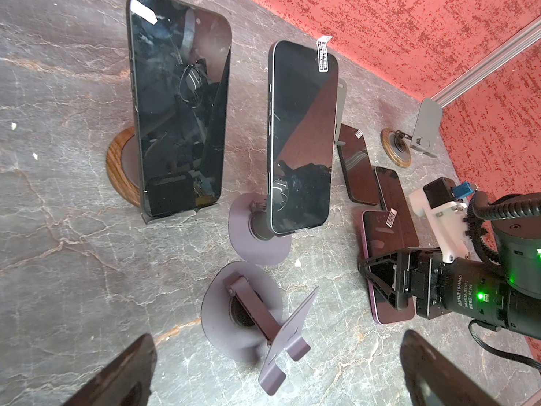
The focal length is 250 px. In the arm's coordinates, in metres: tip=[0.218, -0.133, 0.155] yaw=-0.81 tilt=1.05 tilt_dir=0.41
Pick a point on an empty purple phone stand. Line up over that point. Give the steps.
Empty purple phone stand: pixel (245, 313)
Where the gripper would land: (184, 347)
Error right in the picture ≈ 0.053 m
Error up in the picture ≈ 0.027 m
Picture right, in the arm's axes = (cos(yaw), sin(yaw)) = (cos(-0.81), sin(-0.81)) = (0.689, -0.724)
Picture up, in the arm's axes = (-sin(yaw), cos(yaw)) = (0.724, 0.689)
Move = error right * picture right + error up * picture up = 0.053 * (0.689, -0.724) + 0.027 * (0.724, 0.689) = (0.056, -0.020) m
New position = tip + move = (0.218, -0.133) + (0.056, -0.020) = (0.274, -0.153) m
Distance to move = sqrt(0.056^2 + (-0.020)^2) = 0.059 m
Lined up before the move (within 0.02 m)? 0.059 >= 0.02, so no
